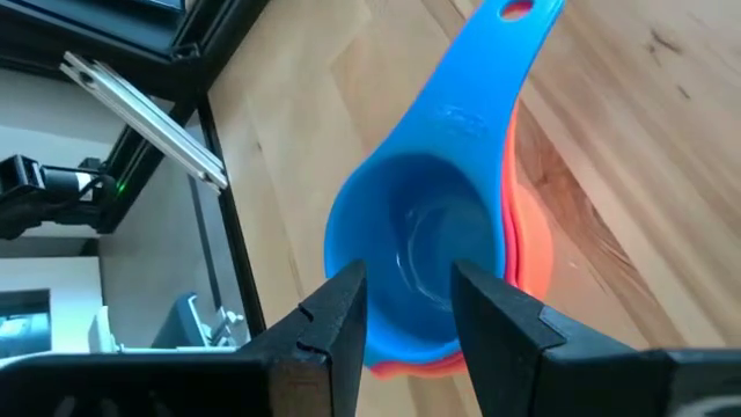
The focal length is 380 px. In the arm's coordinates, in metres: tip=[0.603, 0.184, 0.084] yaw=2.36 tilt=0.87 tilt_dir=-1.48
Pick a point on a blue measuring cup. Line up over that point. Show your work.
Blue measuring cup: at (423, 248)
Going straight down, the gripper lands at: (518, 271)
Gap right in the image ~ -0.023 m
Gap up in the image ~ 0.009 m
Image right, in the arm's axes = (cos(yaw), sin(yaw)) = (cos(2.36), sin(2.36)) = (-0.710, 0.704)
Image up, in the arm's axes = (-sin(yaw), cos(yaw)) = (-0.704, -0.710)
Move = gap right * image right + gap up * image up = -0.023 * (-0.710, 0.704) + 0.009 * (-0.704, -0.710) = (0.010, -0.023) m
New position = tip + move = (0.603, 0.184) + (0.010, -0.023) = (0.613, 0.161) m
Length of the move = sqrt(0.010**2 + (-0.023)**2) = 0.025 m
Lined up before moving (within 0.02 m)? 0.025 >= 0.02, so no
